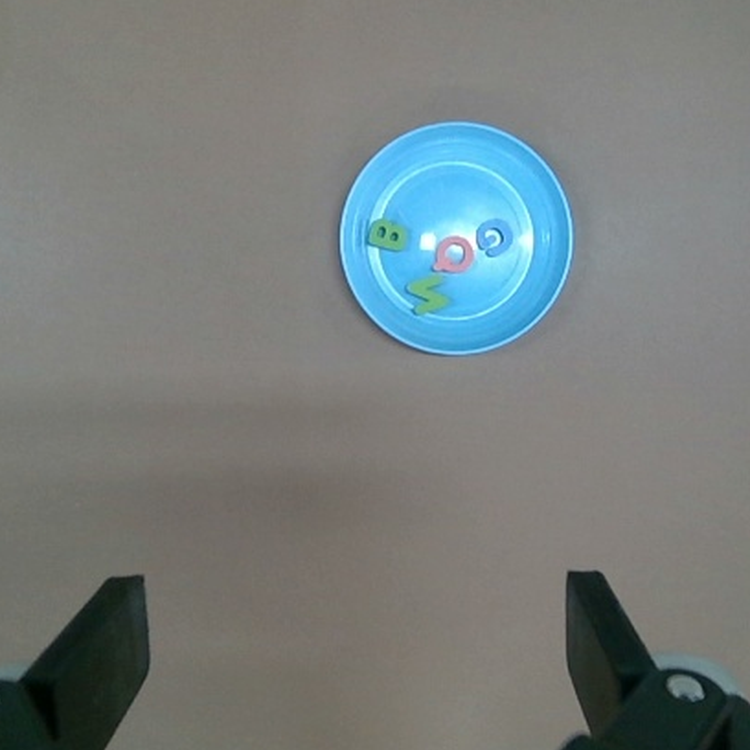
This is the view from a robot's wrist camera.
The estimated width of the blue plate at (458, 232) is 198 millimetres.
